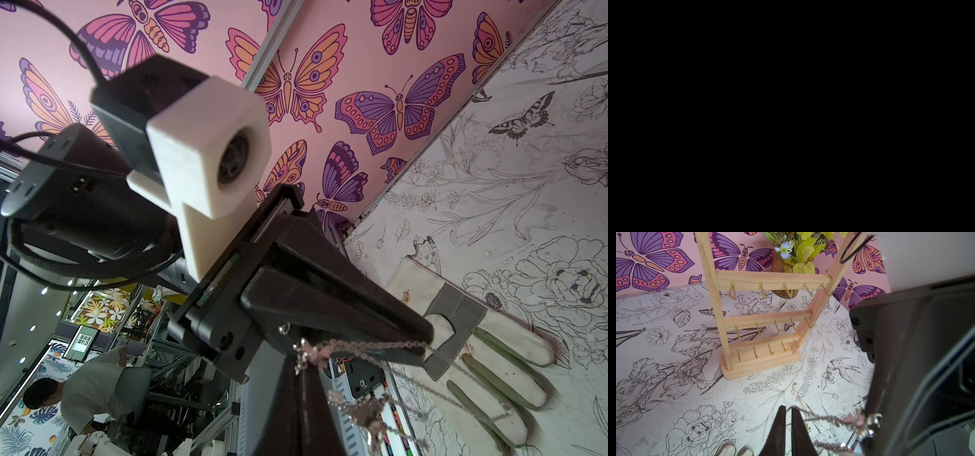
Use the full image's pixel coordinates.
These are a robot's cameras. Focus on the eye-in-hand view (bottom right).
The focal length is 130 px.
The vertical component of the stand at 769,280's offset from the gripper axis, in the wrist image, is 79 millimeters up.
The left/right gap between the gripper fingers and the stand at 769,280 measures 31 millimeters left.
